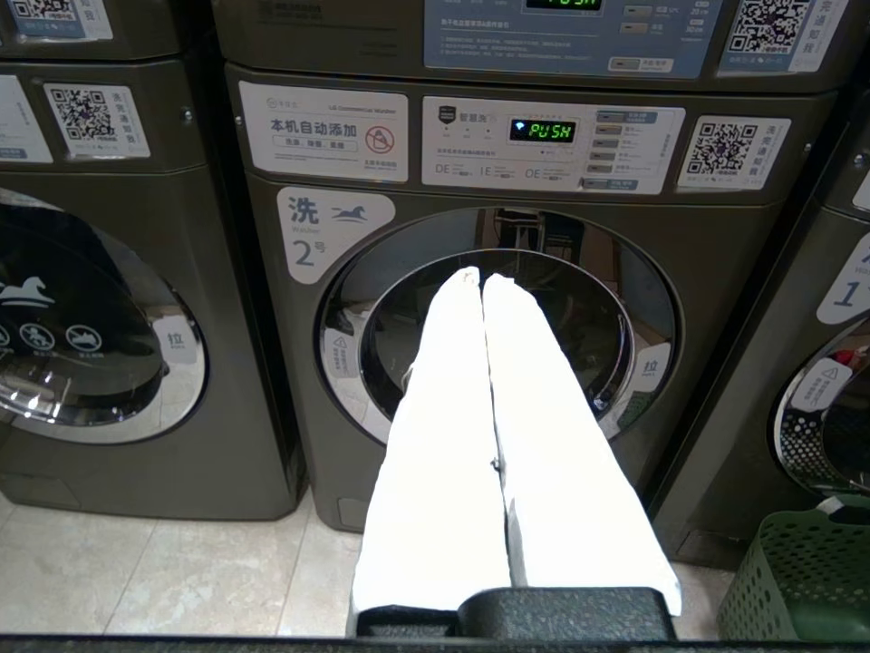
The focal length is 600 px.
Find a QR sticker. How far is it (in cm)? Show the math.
Location: (758, 37)
Opposite edges: (733, 27), (800, 27)
Size in the image = 800 − 733 = 67 px
True size ≈ 6.5 cm
Distance from the camera = focal length × true size / size in the image = 600 × 6.5 / 67 = 58.2 cm
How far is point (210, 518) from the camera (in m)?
1.306
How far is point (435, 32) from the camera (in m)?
0.587
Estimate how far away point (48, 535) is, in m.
1.304
